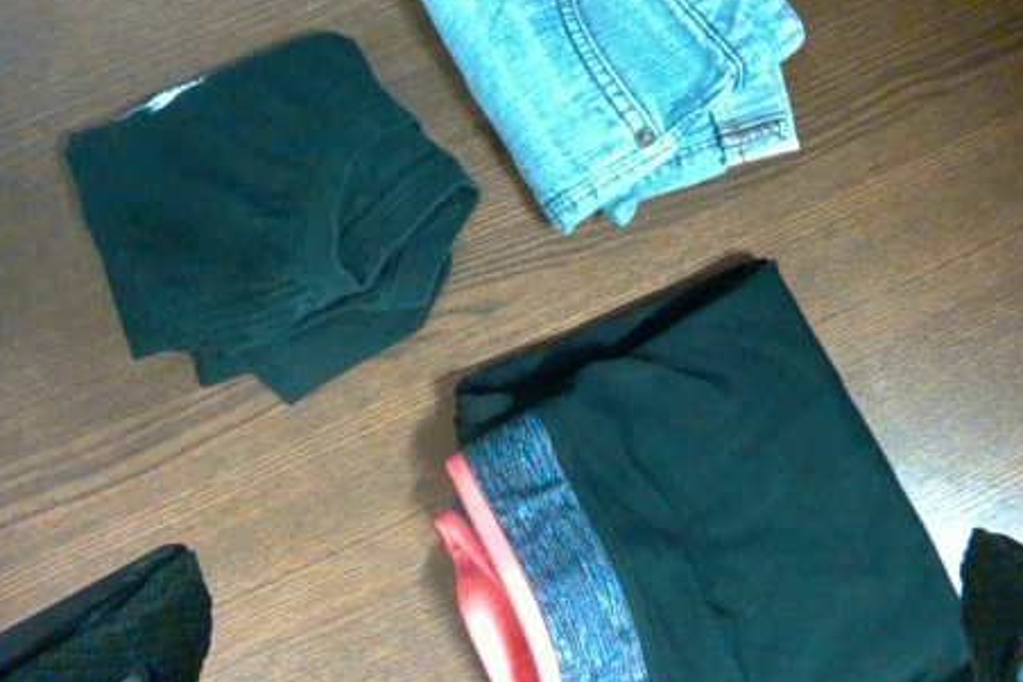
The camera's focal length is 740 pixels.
width check, the teal garment at (277, 198) vs 23cm: is it wider
[a] No [b] Yes
Answer: [a]
Depth to the teal garment at (277, 198), please.
[a] 34cm [b] 5cm [c] 18cm [d] 10cm
Answer: [a]
Find the depth of the black garment at (766, 538).
[a] 33cm [b] 69cm [c] 143cm
Answer: [a]
Measure the teal garment at (277, 198) to the blue garment at (619, 26), straight line.
[a] 37cm [b] 158cm [c] 77cm [d] 18cm
Answer: [d]
